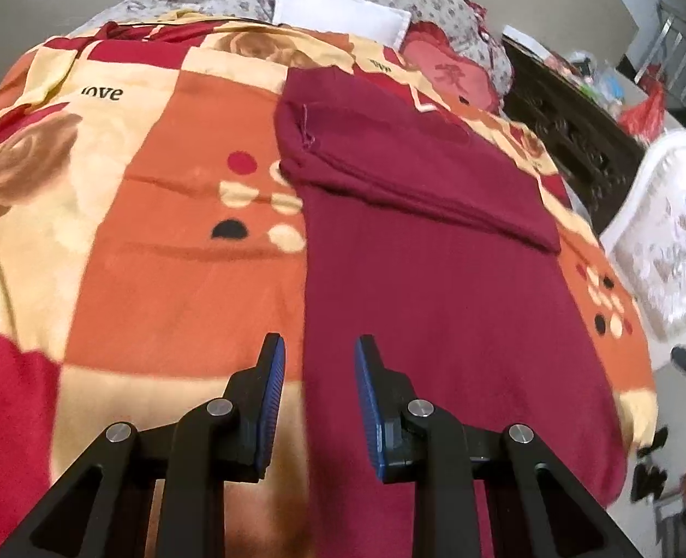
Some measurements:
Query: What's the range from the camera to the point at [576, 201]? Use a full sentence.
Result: From the lens, the point at [576, 201] is about 87.2 cm away.
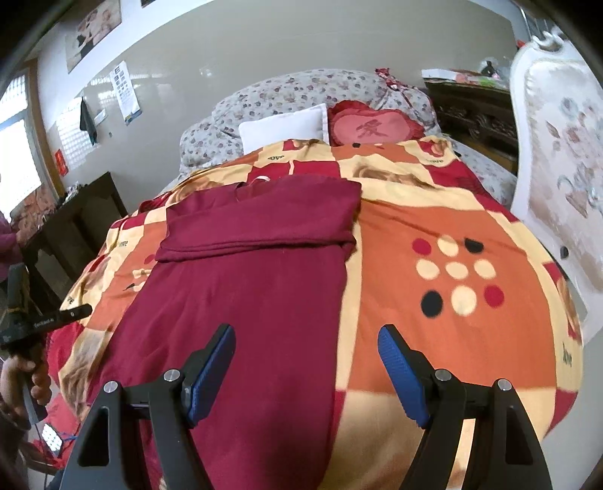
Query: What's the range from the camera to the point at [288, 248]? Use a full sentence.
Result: From the lens, the point at [288, 248] is about 33.5 cm away.
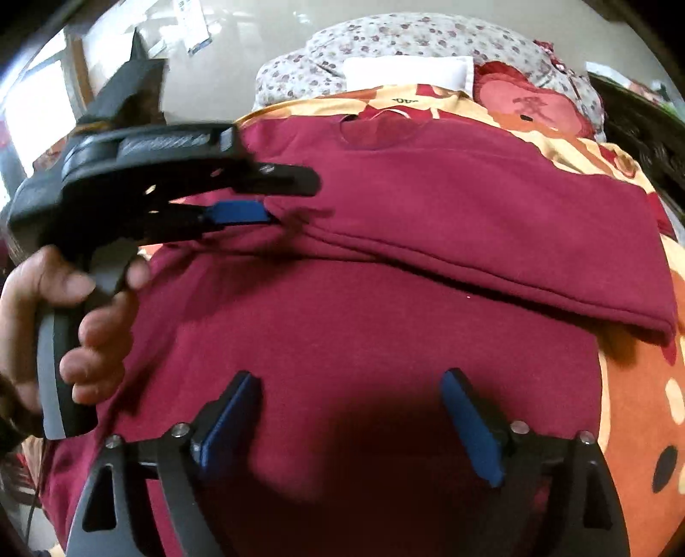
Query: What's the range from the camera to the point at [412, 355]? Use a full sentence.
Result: From the lens, the point at [412, 355] is about 11.0 cm away.
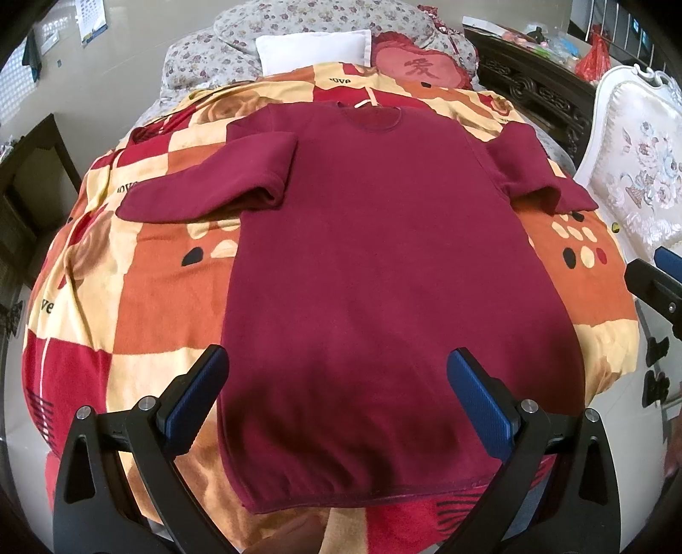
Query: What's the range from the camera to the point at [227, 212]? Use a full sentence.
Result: From the lens, the point at [227, 212] is about 27.9 cm away.
